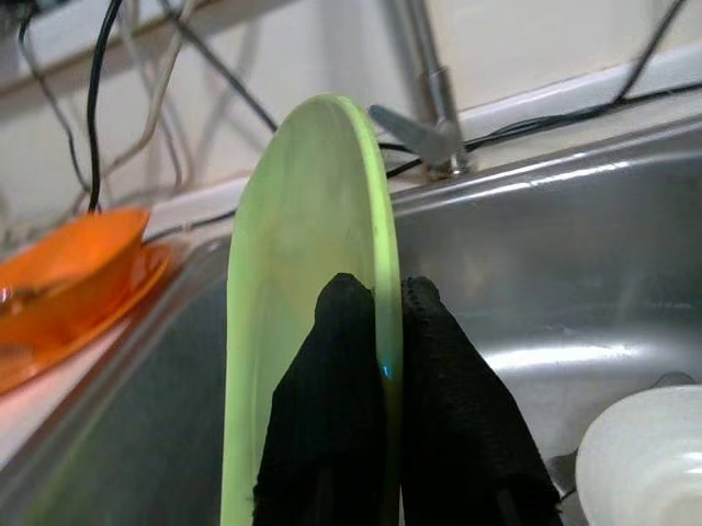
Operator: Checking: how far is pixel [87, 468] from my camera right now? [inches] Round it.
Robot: 10 inches.
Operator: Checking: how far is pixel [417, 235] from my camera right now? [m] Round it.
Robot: 0.37 meters.
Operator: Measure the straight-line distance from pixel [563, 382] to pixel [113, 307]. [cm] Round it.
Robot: 38 centimeters.
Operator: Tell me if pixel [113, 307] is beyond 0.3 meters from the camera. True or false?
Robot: True.
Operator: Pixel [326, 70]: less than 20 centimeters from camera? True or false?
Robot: False.
